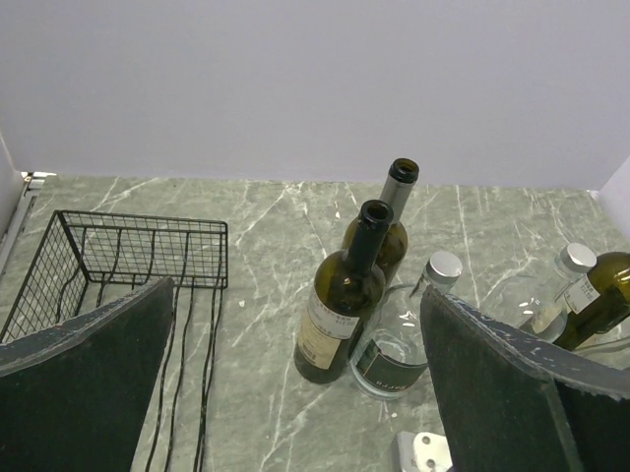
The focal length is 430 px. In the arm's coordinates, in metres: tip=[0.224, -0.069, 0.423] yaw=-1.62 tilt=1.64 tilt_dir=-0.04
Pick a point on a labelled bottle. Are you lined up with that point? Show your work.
Labelled bottle: at (389, 363)
Spot straight below the gripper: below the image
Offset right in the image ≈ 0.149 m
Offset up in the image ≈ 0.141 m
Image right, in the arm's axes = (cos(yaw), sin(yaw)) = (cos(-1.62), sin(-1.62)) = (-0.049, -0.999)
Image up, in the arm's axes = (-sin(yaw), cos(yaw)) = (0.999, -0.049)
Move = offset right × image right + offset up × image up = 0.149 × (-0.049, -0.999) + 0.141 × (0.999, -0.049) = (0.134, -0.156) m
Target = tip + move = (0.224, -0.069) + (0.134, -0.156) = (0.358, -0.225) m
Distance to move = √(0.134² + (-0.156)²) = 0.206 m
Lined up (within 0.02 m)? 0.206 ≥ 0.02, so no
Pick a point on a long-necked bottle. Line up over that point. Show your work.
Long-necked bottle: at (347, 287)
Spot straight below the gripper: below the image
Offset right in the image ≈ 0.077 m
Offset up in the image ≈ 0.163 m
Image right, in the arm's axes = (cos(yaw), sin(yaw)) = (cos(-1.62), sin(-1.62)) = (-0.049, -0.999)
Image up, in the arm's axes = (-sin(yaw), cos(yaw)) = (0.999, -0.049)
Move = offset right × image right + offset up × image up = 0.077 × (-0.049, -0.999) + 0.163 × (0.999, -0.049) = (0.159, -0.085) m
Target = tip + move = (0.224, -0.069) + (0.159, -0.085) = (0.383, -0.154) m
Distance to move = √(0.159² + (-0.085)²) = 0.180 m
Lined up before moving (within 0.02 m)? 0.180 ≥ 0.02, so no
